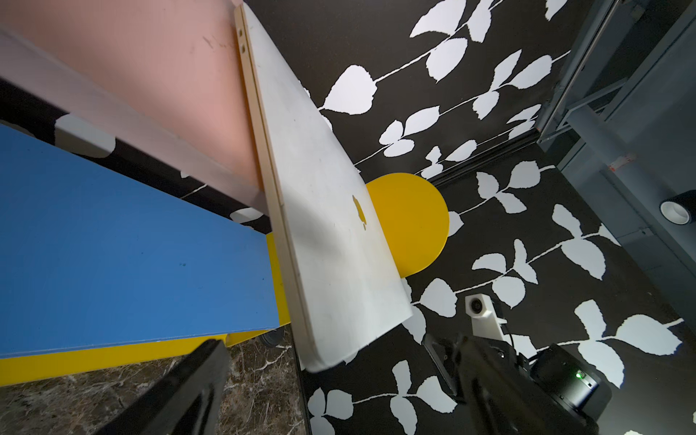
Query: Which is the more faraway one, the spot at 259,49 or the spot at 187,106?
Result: The spot at 259,49.
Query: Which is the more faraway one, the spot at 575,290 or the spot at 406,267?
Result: The spot at 575,290.
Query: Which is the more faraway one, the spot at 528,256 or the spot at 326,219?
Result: The spot at 528,256.
